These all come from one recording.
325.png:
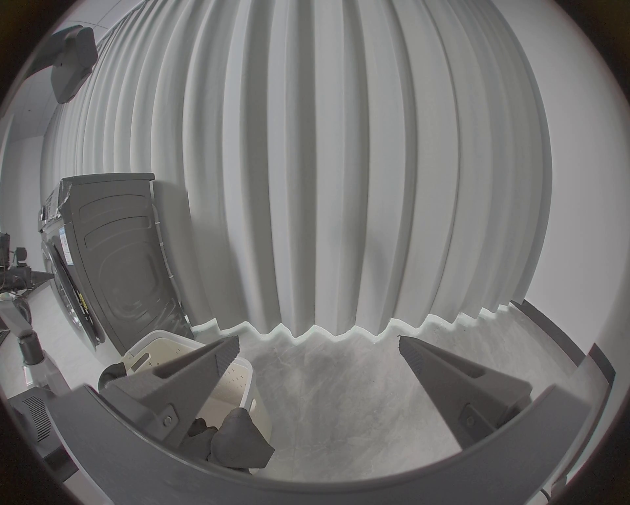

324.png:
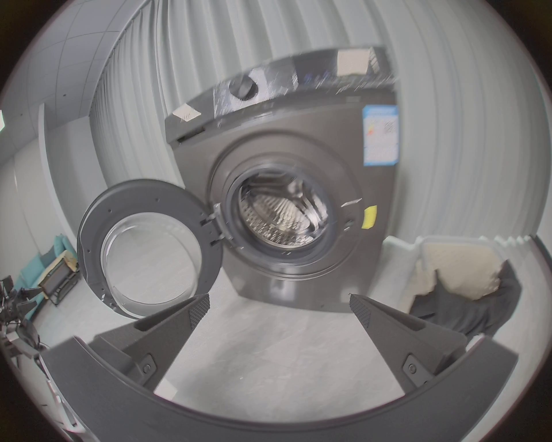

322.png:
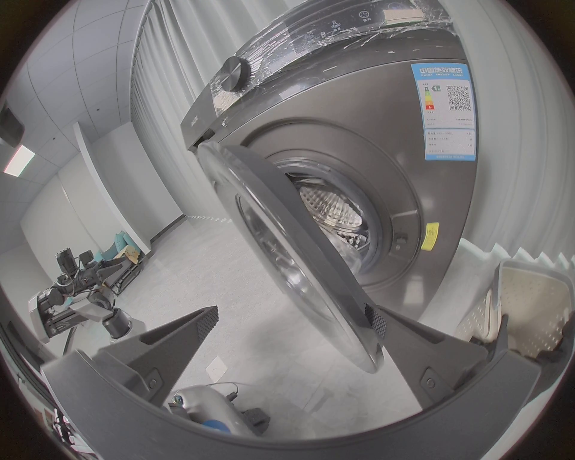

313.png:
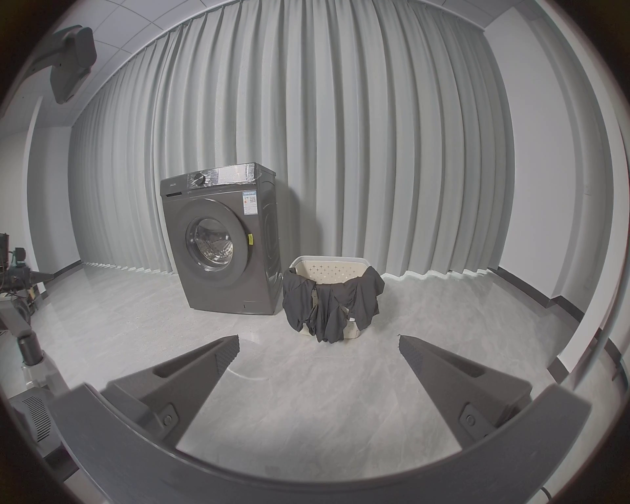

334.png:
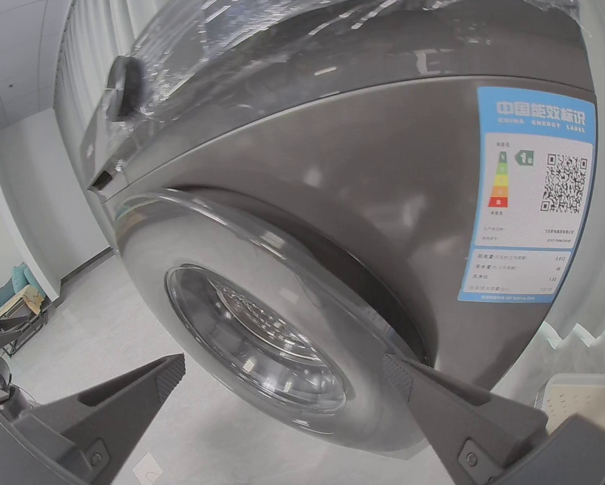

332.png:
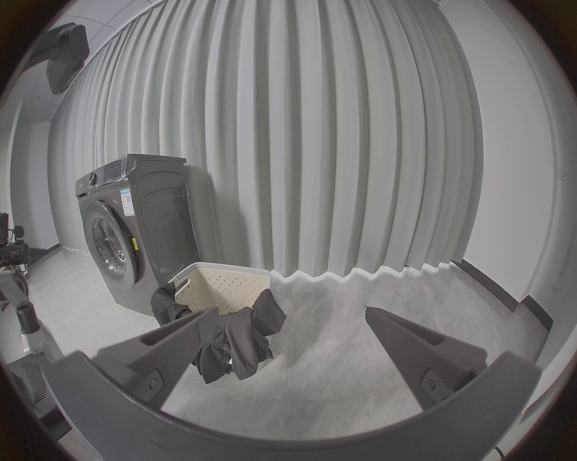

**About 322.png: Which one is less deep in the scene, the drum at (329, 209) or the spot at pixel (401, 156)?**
spot at pixel (401, 156)

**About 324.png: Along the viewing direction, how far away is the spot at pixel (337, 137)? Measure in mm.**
255

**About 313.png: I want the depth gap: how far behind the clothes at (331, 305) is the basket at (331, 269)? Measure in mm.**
260

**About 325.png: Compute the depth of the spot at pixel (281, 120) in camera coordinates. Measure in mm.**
514

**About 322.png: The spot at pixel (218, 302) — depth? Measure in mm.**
900

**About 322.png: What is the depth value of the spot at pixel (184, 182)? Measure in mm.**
2020

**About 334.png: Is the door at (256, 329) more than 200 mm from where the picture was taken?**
Yes

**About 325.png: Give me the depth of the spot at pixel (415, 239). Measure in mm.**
704

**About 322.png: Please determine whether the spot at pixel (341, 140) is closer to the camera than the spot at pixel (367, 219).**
Yes

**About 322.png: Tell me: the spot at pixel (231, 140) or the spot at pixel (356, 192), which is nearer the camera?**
spot at pixel (356, 192)

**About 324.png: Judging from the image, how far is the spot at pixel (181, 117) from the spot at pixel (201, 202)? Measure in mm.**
252

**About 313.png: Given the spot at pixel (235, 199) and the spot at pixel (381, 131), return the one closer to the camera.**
spot at pixel (235, 199)

